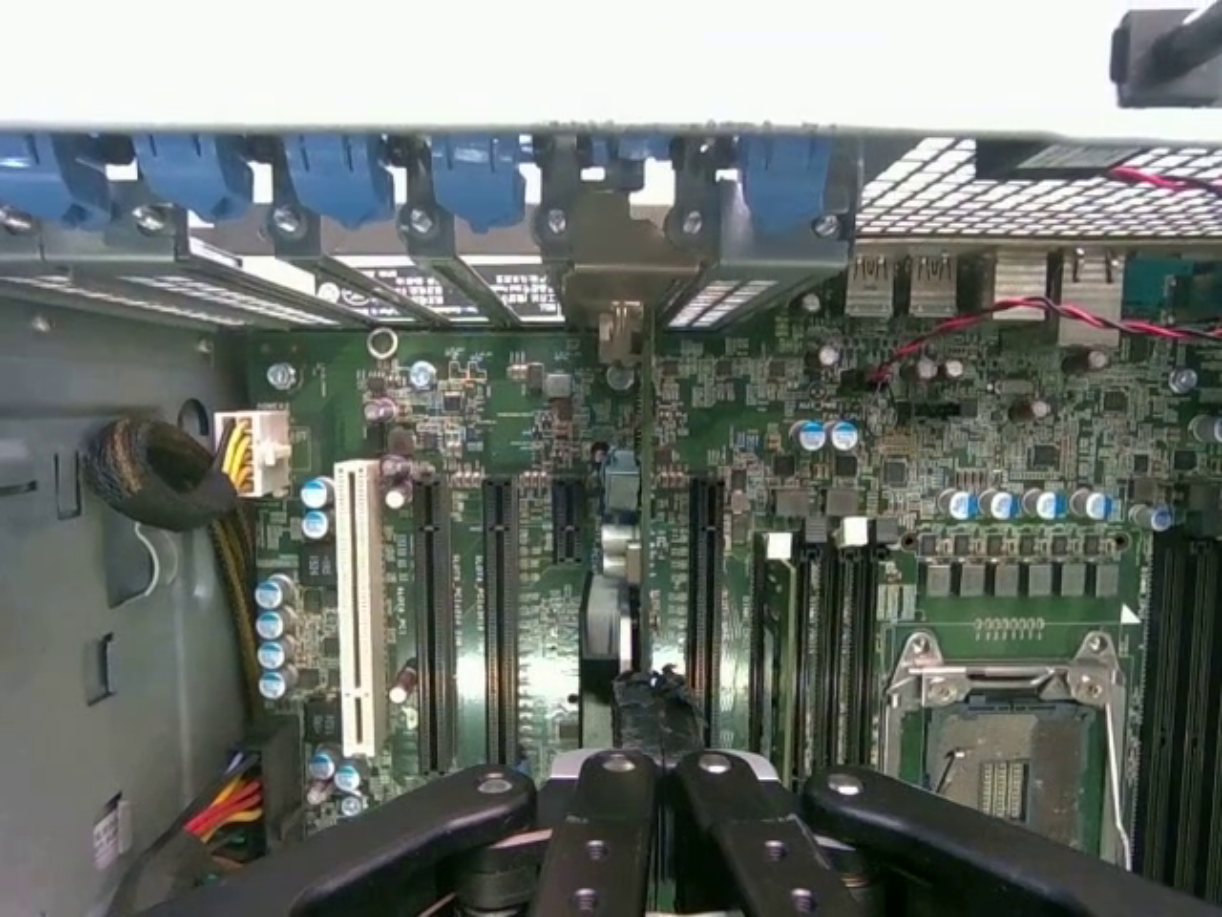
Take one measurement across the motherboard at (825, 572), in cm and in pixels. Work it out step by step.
Real size ≈ 27.4 cm
Opposite edges: (259, 548), (1152, 586)
Size in the image = √((1152 - 259)² + (586 - 548)²) = 894 px
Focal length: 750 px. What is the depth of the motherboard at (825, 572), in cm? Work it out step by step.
Distance = focal length × real size / size in the image = 750 × 27.4 / 894 = 23.0 cm
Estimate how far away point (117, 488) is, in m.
0.16
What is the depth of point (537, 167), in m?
0.11
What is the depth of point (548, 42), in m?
0.07
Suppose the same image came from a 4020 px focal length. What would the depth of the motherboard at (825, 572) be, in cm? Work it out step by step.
Distance = focal length × real size / size in the image = 4020 × 27.4 / 894 = 123.2 cm
